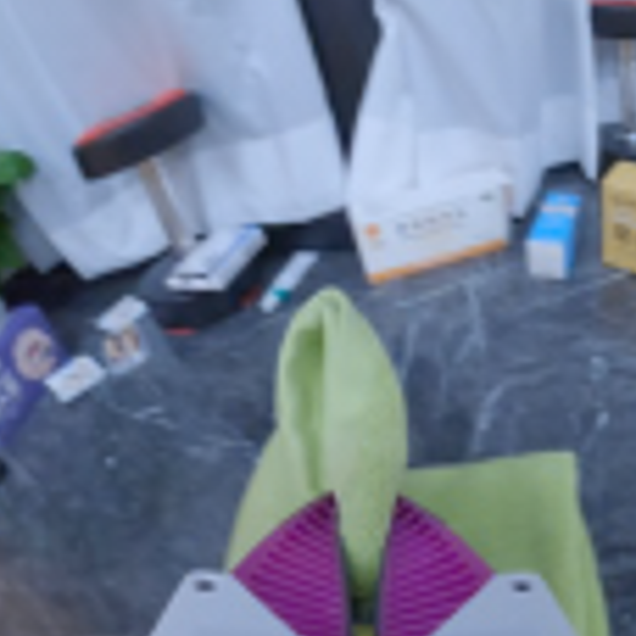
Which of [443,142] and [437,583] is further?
[443,142]

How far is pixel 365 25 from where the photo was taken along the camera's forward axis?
1.508 feet

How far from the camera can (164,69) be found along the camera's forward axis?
19.70 inches

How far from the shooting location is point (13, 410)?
535 mm

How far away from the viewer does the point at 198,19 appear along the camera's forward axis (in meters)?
0.431

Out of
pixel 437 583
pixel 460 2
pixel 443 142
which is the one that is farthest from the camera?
pixel 443 142

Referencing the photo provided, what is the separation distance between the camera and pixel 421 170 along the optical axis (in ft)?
1.782

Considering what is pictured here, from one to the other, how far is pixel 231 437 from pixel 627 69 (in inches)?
27.23

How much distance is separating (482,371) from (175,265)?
40.6 centimetres

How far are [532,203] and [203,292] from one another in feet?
1.400

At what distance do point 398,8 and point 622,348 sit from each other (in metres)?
0.409

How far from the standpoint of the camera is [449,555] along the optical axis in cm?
10.7

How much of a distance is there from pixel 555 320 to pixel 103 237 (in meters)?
0.613

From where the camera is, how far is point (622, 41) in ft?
1.607

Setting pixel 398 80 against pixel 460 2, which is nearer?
pixel 460 2

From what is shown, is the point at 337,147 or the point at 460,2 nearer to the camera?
the point at 460,2

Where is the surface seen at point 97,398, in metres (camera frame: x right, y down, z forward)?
(-0.265, 0.096, 0.537)

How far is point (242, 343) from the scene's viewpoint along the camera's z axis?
0.538 m

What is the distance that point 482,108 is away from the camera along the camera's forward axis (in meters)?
0.482

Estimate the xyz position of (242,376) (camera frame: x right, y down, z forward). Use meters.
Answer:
(-0.077, 0.059, 0.491)

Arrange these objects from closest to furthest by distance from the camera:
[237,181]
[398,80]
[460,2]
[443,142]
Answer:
[460,2] → [398,80] → [443,142] → [237,181]

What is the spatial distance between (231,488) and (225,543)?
5.3 centimetres

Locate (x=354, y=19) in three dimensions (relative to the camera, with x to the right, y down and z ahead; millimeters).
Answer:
(32, -322, 456)
